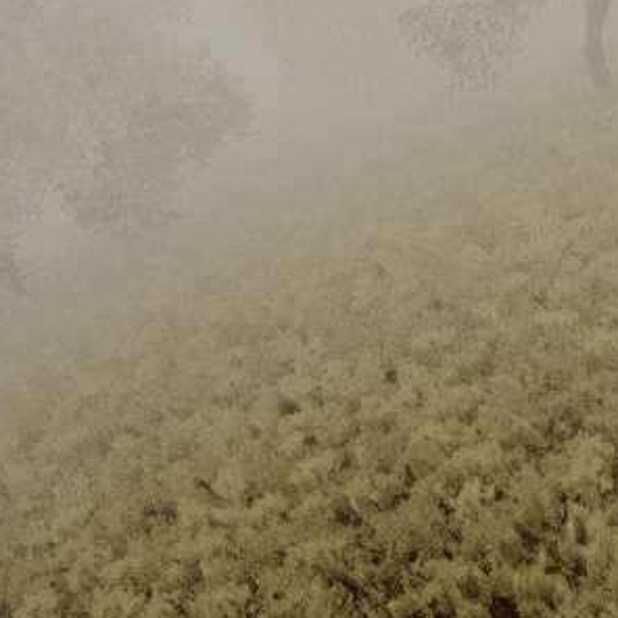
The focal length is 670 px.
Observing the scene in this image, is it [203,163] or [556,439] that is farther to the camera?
[203,163]

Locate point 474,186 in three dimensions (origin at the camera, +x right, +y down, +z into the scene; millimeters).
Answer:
(3499, -2479, 14500)

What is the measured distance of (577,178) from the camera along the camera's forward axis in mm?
12622

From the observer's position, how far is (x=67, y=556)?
7.99 m

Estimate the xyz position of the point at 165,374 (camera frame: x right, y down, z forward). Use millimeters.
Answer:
(-2892, 1390, 13466)

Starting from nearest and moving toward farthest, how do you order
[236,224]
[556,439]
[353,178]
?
[556,439]
[353,178]
[236,224]

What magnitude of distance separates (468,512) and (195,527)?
3550mm

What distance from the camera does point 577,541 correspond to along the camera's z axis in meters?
5.78

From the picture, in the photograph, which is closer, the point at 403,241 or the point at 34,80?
the point at 403,241

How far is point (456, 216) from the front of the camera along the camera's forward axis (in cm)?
1303

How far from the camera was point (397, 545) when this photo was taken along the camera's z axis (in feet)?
19.1

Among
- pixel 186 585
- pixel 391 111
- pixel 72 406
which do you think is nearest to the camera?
pixel 186 585

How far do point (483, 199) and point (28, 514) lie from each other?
33.3 feet

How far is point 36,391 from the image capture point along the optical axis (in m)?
14.3

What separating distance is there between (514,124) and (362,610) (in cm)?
1549

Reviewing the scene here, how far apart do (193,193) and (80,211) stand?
803cm

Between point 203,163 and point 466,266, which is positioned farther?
point 203,163

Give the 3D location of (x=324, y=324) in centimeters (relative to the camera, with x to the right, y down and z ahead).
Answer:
(27, 33, 1162)

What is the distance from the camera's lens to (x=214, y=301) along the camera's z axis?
15.3 m

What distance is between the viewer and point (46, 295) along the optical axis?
2469 centimetres

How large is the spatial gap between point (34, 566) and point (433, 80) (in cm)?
2827

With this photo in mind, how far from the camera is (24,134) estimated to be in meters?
24.3

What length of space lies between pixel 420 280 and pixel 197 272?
32.2 ft
